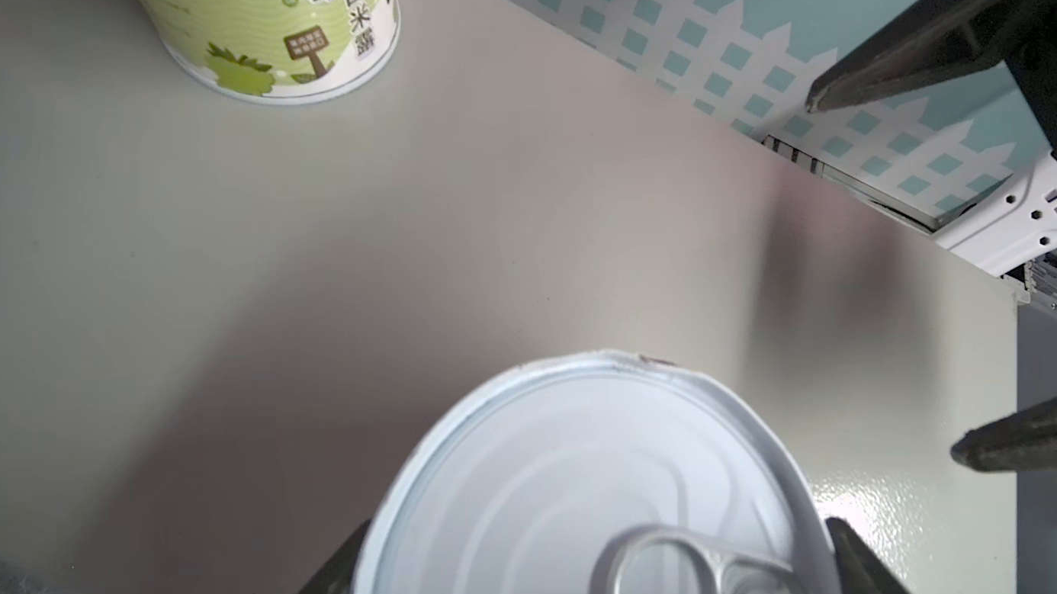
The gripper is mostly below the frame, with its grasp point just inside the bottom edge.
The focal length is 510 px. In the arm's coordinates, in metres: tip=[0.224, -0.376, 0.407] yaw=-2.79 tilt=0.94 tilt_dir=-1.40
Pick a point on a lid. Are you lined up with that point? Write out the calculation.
Lid: pixel (595, 573)
Where the gripper would land if lowered straight down: (599, 555)
Offset right in the picture ≈ -0.007 m
Offset up in the picture ≈ -0.001 m
Picture right, in the arm's axes = (cos(yaw), sin(yaw)) = (cos(-2.79), sin(-2.79)) = (-0.939, -0.344)
Picture up, in the arm's axes = (-sin(yaw), cos(yaw)) = (0.344, -0.939)
Move = offset right * picture right + offset up * picture up = -0.007 * (-0.939, -0.344) + (-0.001) * (0.344, -0.939) = (0.006, 0.003) m
New position = tip + move = (0.224, -0.376) + (0.006, 0.003) = (0.230, -0.373) m
Length of the move = sqrt(0.006^2 + 0.003^2) = 0.007 m
Lined up (within 0.02 m)? 0.007 < 0.02, so yes
